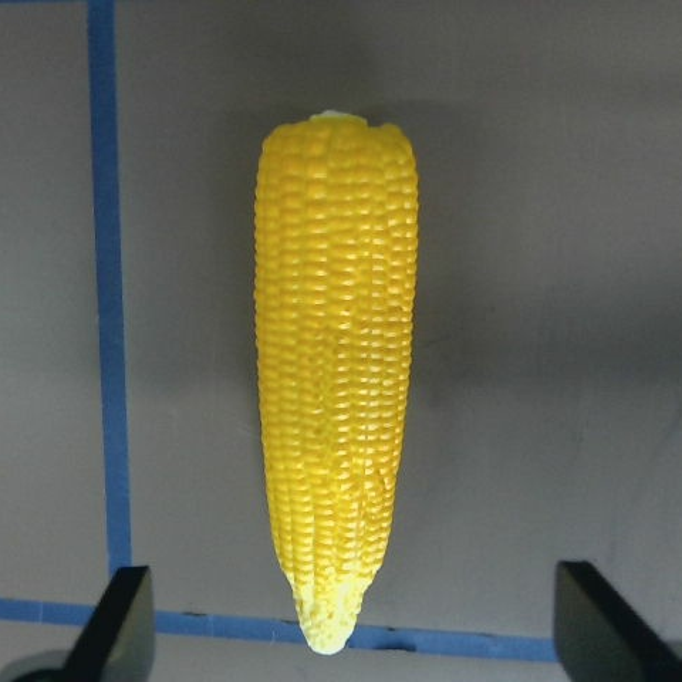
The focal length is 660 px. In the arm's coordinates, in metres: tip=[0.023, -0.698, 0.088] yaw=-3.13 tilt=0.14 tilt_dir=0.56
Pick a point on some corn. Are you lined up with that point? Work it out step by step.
Corn: at (336, 195)
Where the gripper would land: (353, 499)
Gap right in the image ~ -0.006 m
Gap up in the image ~ 0.094 m
Image right, in the arm's axes = (cos(yaw), sin(yaw)) = (cos(-3.13), sin(-3.13)) = (-1.000, -0.012)
Image up, in the arm's axes = (-sin(yaw), cos(yaw)) = (0.012, -1.000)
Move = gap right * image right + gap up * image up = -0.006 * (-1.000, -0.012) + 0.094 * (0.012, -1.000) = (0.007, -0.094) m
New position = tip + move = (0.023, -0.698) + (0.007, -0.094) = (0.030, -0.792) m
Length of the move = sqrt(0.007**2 + (-0.094)**2) = 0.094 m
Lined up (within 0.02 m)? 0.094 >= 0.02, so no
